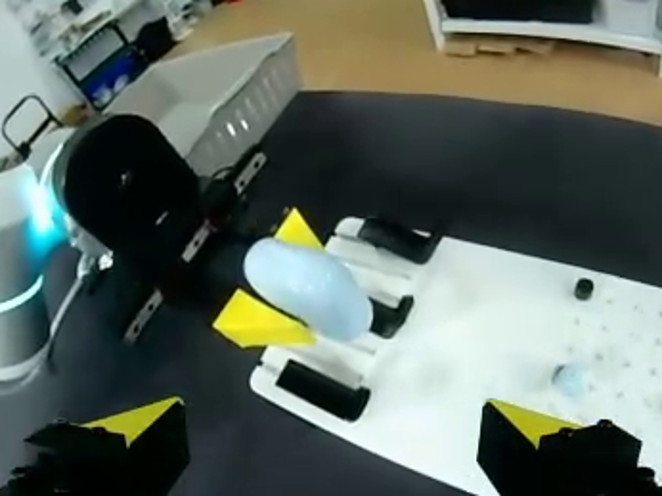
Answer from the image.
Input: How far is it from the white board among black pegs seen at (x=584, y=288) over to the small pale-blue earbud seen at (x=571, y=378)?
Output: about 0.059 metres
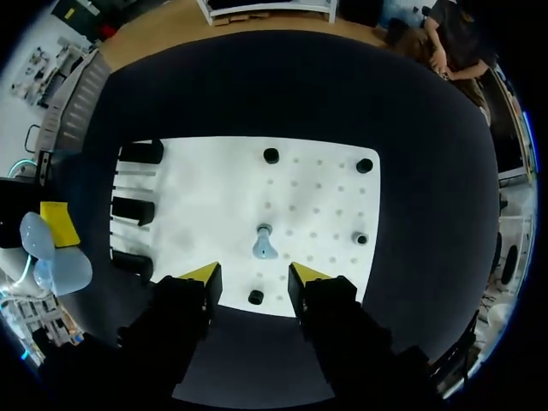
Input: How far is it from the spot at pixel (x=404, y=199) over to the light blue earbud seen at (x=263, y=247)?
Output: about 0.144 metres
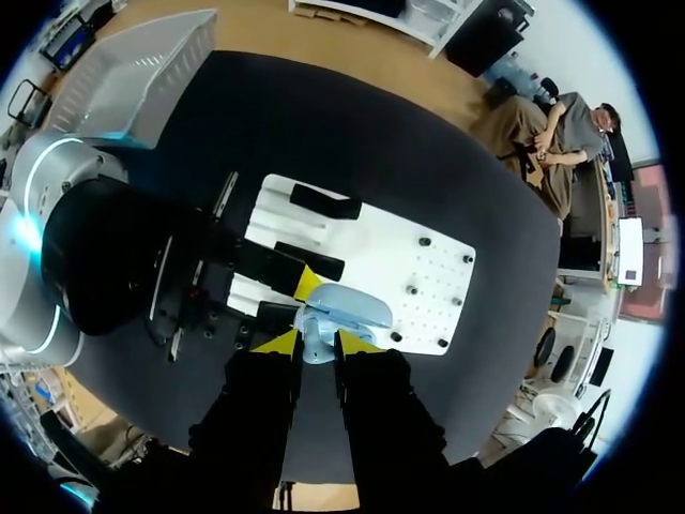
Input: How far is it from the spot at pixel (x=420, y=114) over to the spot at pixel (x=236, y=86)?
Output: about 0.265 metres
